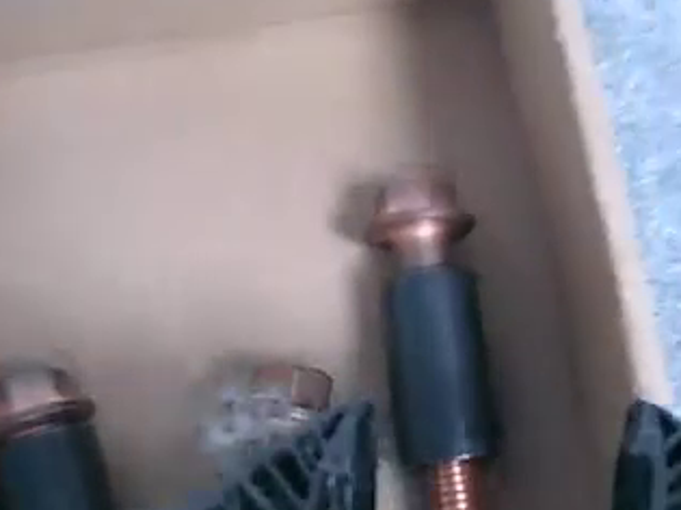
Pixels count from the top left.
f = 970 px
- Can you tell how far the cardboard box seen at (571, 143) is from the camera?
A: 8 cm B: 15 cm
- B
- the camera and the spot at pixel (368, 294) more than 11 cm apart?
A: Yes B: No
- A
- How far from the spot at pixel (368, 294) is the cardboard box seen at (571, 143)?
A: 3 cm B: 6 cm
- B
